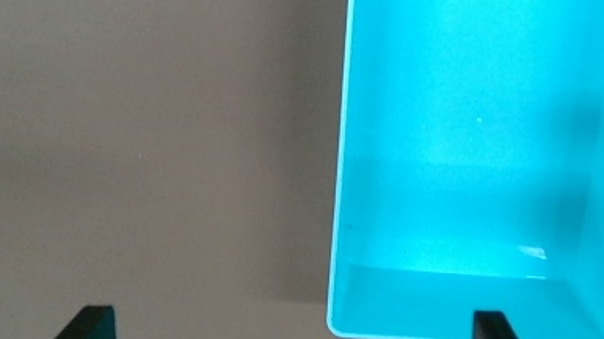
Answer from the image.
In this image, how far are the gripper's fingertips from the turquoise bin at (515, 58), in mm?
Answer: About 411 mm
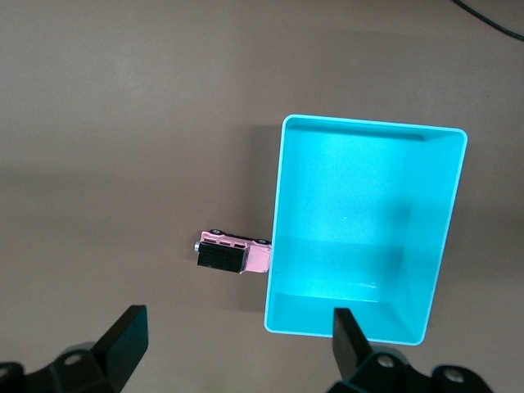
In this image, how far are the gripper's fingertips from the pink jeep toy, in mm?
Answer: About 351 mm
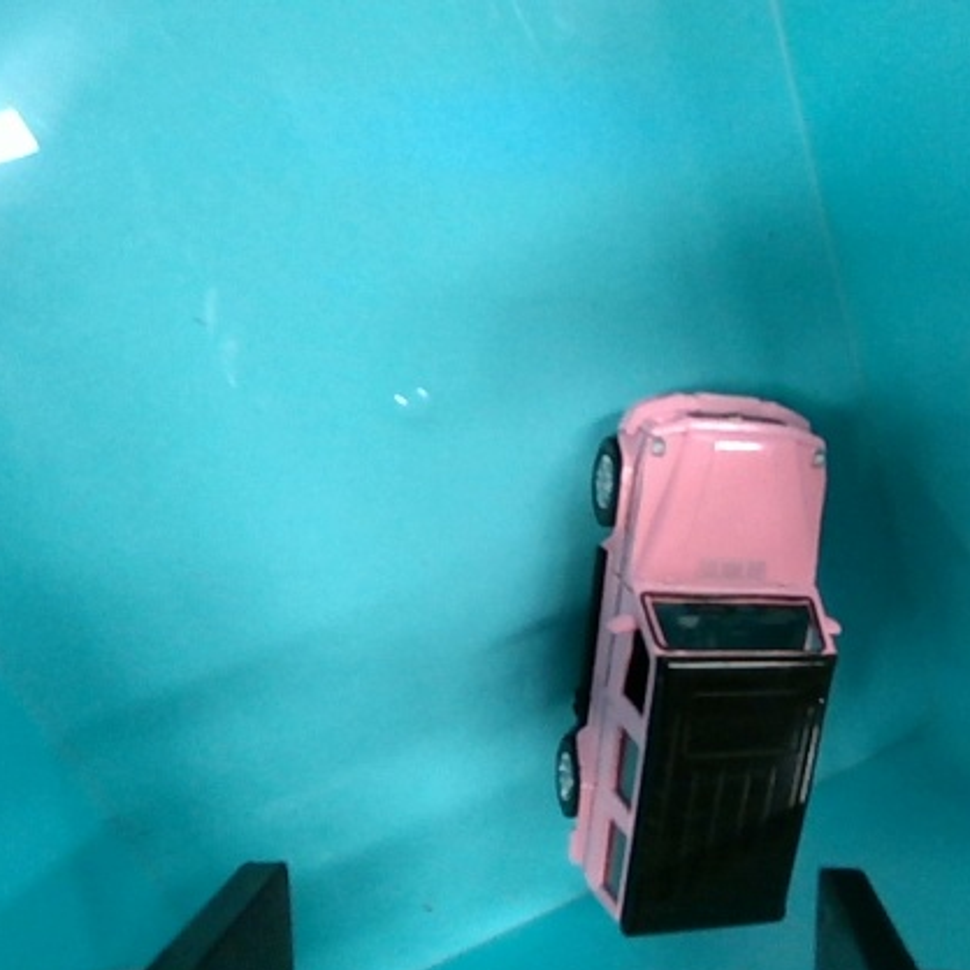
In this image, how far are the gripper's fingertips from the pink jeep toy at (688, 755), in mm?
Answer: About 45 mm
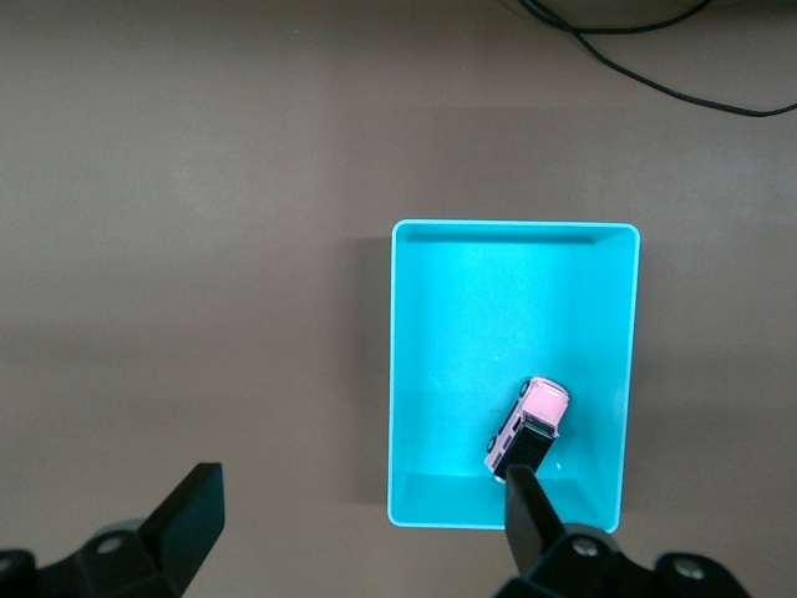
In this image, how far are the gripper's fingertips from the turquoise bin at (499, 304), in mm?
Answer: About 435 mm
